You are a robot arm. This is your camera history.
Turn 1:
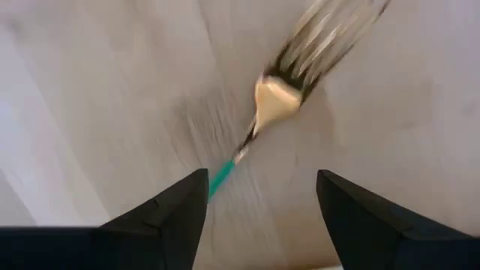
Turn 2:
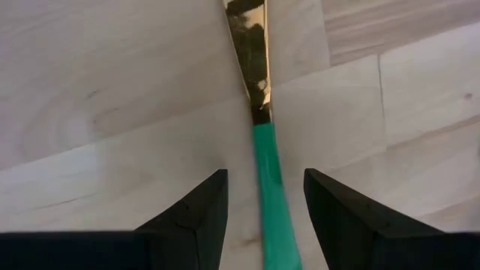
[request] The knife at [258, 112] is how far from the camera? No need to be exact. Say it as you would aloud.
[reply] Ten centimetres
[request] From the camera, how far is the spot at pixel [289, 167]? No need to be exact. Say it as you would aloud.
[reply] Eleven centimetres
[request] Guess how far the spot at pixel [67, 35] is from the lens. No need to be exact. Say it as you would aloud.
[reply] Eight centimetres
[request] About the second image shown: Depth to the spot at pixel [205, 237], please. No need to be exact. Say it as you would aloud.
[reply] Seven centimetres
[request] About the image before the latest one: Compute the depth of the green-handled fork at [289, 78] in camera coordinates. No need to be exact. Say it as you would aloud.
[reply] Thirteen centimetres
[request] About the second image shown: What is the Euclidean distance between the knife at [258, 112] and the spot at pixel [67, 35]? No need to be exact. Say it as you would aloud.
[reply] Seven centimetres
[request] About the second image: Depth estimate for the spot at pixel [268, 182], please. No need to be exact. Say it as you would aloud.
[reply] Eleven centimetres
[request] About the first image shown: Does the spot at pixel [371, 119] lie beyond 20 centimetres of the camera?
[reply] No
